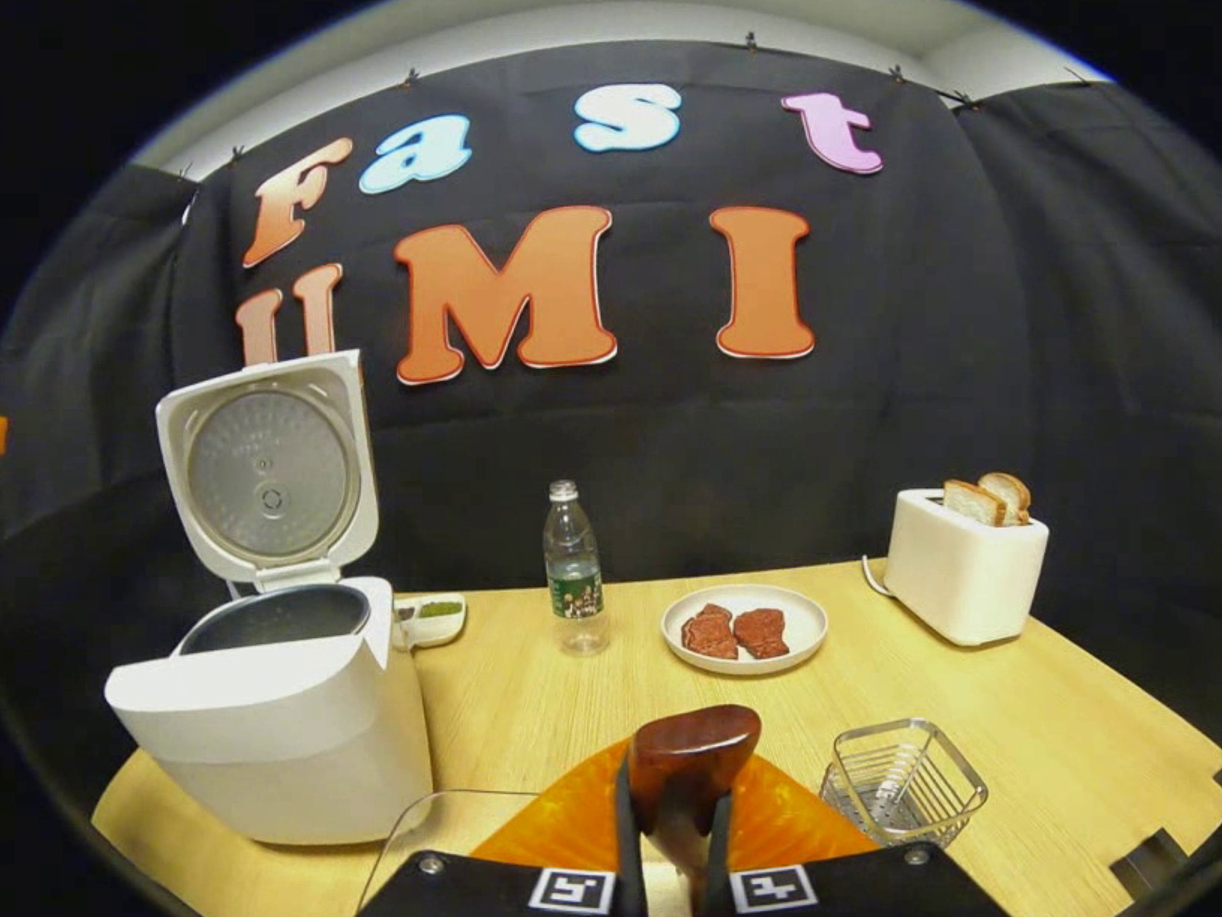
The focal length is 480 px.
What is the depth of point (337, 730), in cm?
20.6
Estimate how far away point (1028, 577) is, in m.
0.388
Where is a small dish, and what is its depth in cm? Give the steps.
Position in the image: (745, 597)
Edge pixels: (662, 630), (825, 630)
Size in the image = 825 − 662 = 163 px
Physical size ≈ 19.1 cm
Distance from the camera = focal length × physical size / size in the image = 480 × 19.1 / 163 = 56.2 cm
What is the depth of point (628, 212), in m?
0.581
